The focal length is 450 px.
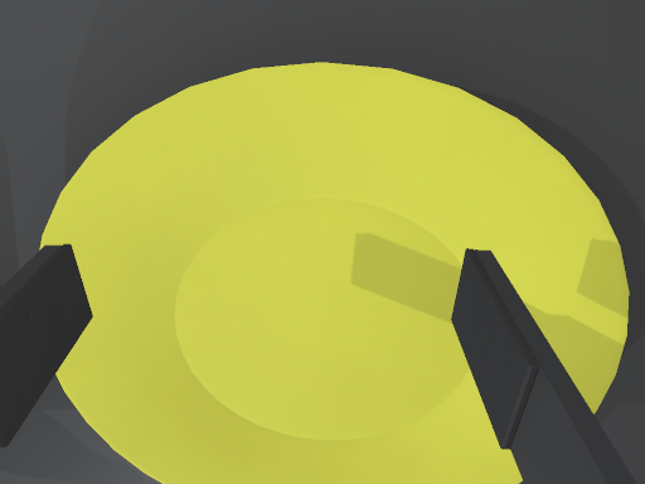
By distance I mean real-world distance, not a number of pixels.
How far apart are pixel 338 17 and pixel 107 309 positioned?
0.148 meters

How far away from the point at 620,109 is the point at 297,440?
0.208m

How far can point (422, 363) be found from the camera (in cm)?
21.2

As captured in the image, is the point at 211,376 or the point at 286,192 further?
the point at 211,376

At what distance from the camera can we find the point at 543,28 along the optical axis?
14.7cm

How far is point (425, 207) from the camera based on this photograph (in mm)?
172

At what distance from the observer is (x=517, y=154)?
0.148m

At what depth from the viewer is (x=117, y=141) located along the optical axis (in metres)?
0.150

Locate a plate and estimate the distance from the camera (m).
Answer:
(321, 277), 0.192 m

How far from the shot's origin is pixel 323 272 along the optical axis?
19.1cm

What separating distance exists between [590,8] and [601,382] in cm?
14.4

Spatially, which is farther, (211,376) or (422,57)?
(211,376)

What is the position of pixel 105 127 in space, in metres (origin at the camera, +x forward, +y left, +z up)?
(0.170, 0.081, 0.043)

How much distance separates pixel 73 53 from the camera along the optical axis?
0.519ft

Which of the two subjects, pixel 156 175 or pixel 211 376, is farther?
pixel 211 376

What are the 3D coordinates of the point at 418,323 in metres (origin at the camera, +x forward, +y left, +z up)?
(0.201, -0.043, -0.036)

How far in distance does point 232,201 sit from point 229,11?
0.213 feet

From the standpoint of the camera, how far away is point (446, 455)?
230mm
